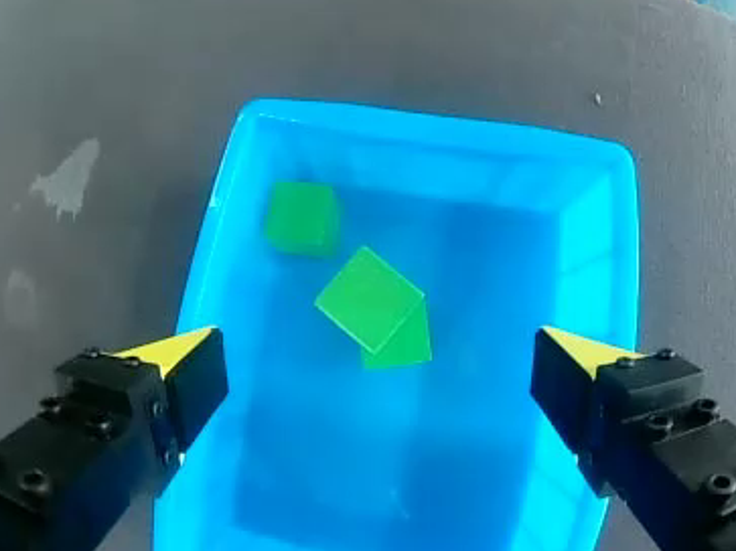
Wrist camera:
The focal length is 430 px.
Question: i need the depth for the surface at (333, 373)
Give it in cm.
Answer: Approx. 21.2 cm

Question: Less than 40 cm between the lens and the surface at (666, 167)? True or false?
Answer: True

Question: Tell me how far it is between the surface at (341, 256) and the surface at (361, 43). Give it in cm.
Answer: Approx. 14.2 cm

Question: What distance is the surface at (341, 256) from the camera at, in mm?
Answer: Approx. 220 mm

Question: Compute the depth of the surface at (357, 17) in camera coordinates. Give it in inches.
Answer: Approx. 9.9 in

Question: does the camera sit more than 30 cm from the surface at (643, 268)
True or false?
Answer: False

